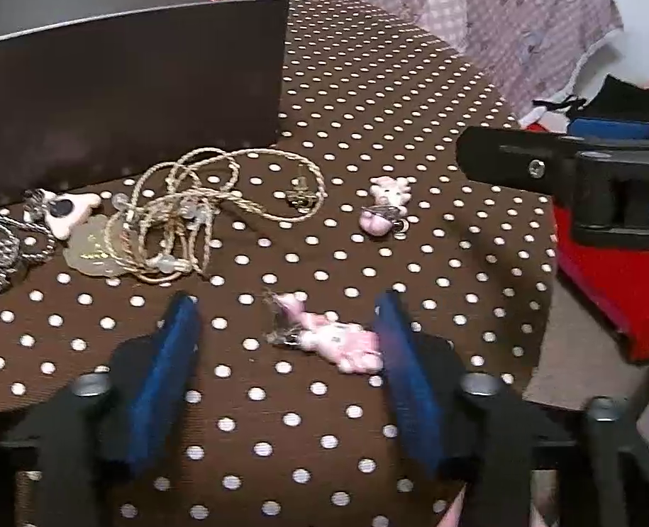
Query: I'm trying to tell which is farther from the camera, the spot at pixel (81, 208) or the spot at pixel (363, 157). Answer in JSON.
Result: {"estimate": "spot at pixel (363, 157)"}
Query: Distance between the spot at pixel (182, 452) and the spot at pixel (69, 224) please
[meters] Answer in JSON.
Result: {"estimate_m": 0.086}
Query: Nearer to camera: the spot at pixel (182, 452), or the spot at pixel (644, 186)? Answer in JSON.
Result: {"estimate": "spot at pixel (644, 186)"}
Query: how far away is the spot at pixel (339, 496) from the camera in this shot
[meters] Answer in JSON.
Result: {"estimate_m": 0.099}
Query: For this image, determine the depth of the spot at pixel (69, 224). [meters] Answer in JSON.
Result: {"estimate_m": 0.131}
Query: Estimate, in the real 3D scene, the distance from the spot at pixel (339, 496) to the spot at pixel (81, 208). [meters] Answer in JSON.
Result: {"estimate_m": 0.124}
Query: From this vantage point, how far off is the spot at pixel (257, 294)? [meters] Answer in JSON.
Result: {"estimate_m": 0.136}
